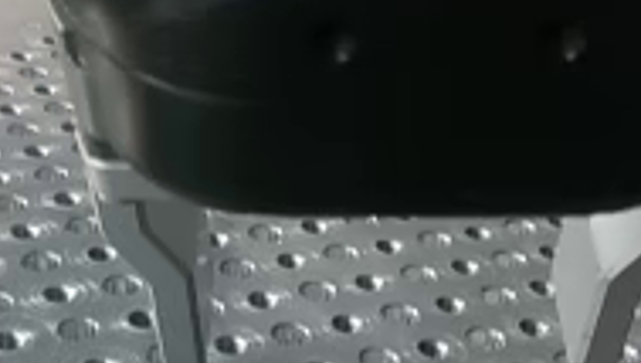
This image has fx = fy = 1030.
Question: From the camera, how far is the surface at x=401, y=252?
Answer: 26.0 cm

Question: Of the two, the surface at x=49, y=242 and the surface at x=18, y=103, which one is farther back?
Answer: the surface at x=18, y=103

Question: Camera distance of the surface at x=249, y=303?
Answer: 23.1 cm

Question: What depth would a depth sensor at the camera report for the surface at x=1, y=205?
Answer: 25.6 cm

